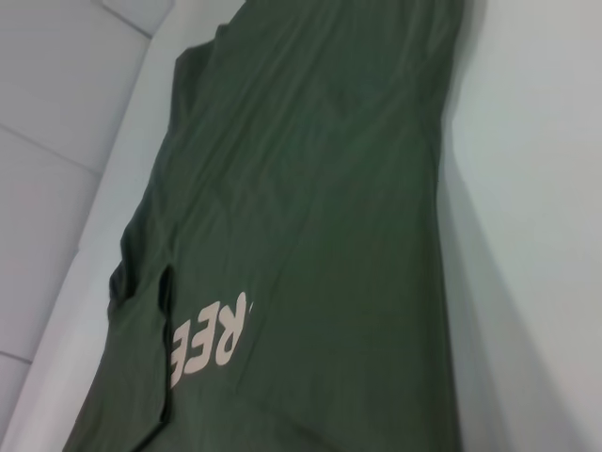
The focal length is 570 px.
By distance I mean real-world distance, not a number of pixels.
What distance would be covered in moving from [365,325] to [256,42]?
0.454m

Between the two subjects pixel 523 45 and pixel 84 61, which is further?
pixel 84 61

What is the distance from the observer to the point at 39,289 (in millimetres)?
1011

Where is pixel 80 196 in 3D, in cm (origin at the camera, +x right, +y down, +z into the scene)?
(-44.3, -6.4, 112.6)

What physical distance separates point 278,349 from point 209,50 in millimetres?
590

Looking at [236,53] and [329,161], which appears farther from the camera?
[236,53]

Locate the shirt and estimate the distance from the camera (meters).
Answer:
(320, 189), 0.381 meters

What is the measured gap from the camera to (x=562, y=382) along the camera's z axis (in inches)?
8.30

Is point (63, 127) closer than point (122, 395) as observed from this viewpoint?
No

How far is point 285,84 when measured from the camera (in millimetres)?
520

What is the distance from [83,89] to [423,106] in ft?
3.455

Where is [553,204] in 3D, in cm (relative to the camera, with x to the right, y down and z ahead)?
(10.4, -1.0, 24.1)

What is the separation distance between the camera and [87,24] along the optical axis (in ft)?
4.154

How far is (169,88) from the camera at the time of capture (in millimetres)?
960

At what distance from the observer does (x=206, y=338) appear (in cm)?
42.9

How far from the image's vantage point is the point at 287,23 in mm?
595

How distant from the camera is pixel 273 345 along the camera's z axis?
347 mm

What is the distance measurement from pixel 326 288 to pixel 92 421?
32.1 centimetres
